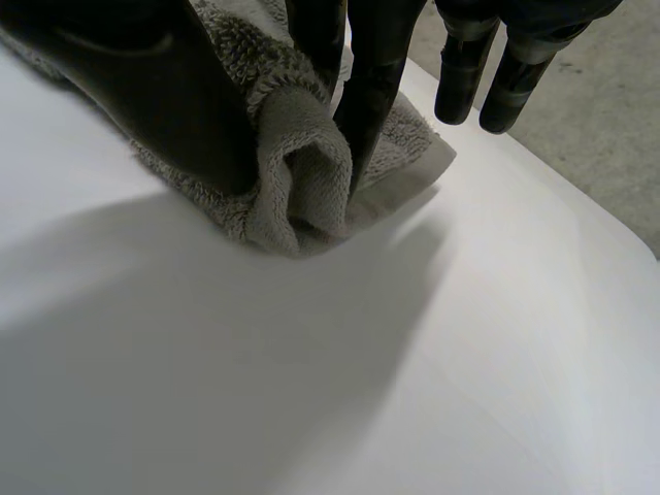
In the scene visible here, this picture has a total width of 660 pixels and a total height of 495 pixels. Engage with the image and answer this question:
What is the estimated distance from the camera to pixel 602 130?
53.5 cm

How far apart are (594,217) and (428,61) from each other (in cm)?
32.3

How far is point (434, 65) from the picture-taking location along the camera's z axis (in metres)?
0.605

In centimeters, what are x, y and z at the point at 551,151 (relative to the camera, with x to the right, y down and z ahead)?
(31.8, -13.2, 57.1)

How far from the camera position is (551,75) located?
0.542m

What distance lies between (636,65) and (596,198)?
171 millimetres

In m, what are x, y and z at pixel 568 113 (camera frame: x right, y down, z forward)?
(0.329, -0.177, 0.547)

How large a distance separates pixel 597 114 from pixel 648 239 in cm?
18.6

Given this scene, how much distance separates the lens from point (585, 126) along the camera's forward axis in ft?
1.780

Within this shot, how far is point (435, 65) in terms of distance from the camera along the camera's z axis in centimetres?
60.4

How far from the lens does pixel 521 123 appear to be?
57.6 cm

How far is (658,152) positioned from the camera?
20.30 inches

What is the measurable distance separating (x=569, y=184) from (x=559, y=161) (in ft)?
0.123

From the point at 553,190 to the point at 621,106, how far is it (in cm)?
18.8

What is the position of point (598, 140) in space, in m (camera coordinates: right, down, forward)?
(0.366, -0.139, 0.541)

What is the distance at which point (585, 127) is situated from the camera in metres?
0.543

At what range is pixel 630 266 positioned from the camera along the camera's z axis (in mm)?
388
